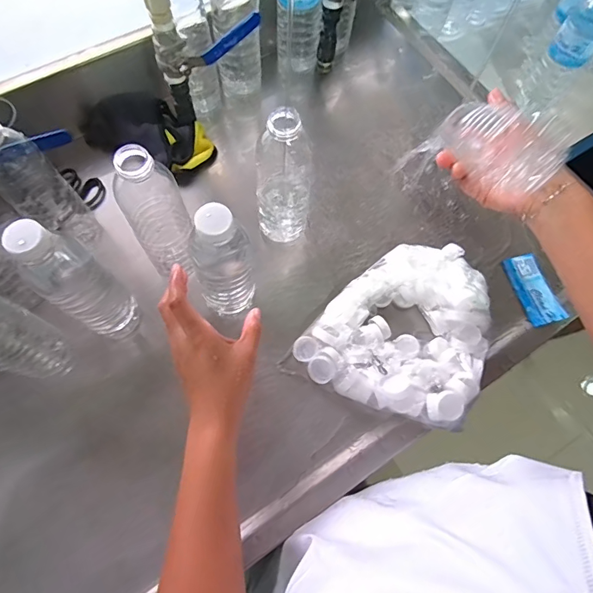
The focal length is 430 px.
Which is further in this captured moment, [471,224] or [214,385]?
[471,224]

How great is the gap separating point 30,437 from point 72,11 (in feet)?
1.92

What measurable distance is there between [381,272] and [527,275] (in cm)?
20.6

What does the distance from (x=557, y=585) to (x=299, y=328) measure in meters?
0.37

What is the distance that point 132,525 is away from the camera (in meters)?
0.46

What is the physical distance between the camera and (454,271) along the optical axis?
1.764 ft

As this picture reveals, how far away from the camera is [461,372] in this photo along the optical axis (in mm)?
489

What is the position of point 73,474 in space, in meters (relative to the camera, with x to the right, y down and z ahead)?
(-0.247, 0.197, 0.471)

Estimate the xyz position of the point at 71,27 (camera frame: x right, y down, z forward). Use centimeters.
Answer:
(-32.7, -39.1, 61.9)

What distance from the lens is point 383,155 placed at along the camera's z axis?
2.065 ft

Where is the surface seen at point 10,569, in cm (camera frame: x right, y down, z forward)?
(-28.7, 27.4, 42.7)

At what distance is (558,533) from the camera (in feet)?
0.79

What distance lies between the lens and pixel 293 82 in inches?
27.90

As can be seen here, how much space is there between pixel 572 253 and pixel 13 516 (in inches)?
24.51

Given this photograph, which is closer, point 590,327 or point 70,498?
point 590,327

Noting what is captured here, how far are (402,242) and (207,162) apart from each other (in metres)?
0.30

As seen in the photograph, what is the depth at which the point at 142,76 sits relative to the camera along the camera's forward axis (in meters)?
0.61

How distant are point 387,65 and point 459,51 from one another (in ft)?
0.46

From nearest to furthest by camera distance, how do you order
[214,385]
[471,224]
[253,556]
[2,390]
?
1. [214,385]
2. [253,556]
3. [2,390]
4. [471,224]

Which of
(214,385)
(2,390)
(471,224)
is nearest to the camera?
(214,385)

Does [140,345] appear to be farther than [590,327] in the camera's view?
Yes

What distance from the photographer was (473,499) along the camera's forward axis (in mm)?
305

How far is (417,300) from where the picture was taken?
53.5 centimetres
